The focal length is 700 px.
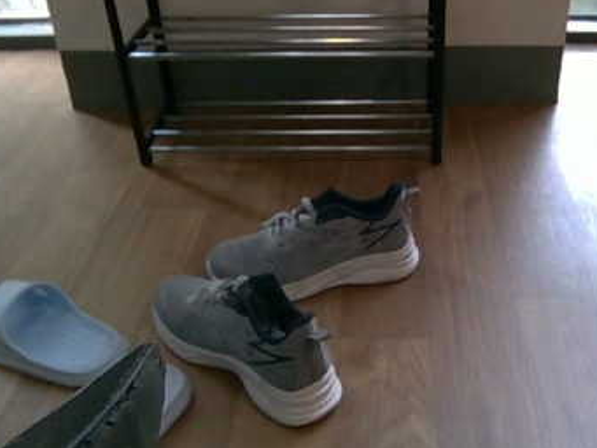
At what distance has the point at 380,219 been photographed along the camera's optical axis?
2.784 ft

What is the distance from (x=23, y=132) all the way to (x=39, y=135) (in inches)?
1.50

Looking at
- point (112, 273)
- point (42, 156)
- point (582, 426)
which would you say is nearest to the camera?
point (582, 426)

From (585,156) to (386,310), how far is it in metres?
0.525

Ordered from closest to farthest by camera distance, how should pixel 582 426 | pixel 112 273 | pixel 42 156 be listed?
pixel 582 426
pixel 112 273
pixel 42 156

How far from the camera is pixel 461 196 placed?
1.056m

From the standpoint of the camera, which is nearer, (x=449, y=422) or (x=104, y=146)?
(x=449, y=422)

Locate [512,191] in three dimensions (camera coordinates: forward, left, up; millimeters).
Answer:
(1055, -333, 51)

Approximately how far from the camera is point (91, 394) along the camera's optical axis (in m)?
0.090

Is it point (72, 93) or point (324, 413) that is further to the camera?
point (72, 93)

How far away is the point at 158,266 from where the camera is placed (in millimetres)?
960

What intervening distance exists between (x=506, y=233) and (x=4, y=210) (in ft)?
2.442

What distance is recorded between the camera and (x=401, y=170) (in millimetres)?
1137

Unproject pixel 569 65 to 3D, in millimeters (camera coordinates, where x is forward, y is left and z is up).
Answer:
(1483, -604, 354)

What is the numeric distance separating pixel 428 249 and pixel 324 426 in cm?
32.2

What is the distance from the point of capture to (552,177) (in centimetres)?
108.1

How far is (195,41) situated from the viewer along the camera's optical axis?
127.4 cm

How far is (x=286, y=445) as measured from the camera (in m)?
0.704

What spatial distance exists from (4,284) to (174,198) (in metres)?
0.292

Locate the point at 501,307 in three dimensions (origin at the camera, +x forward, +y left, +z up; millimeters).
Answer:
(835, -250, -103)

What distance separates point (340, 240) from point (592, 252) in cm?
35.5

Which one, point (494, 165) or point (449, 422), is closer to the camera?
point (449, 422)

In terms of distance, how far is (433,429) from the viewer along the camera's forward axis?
0.699 m
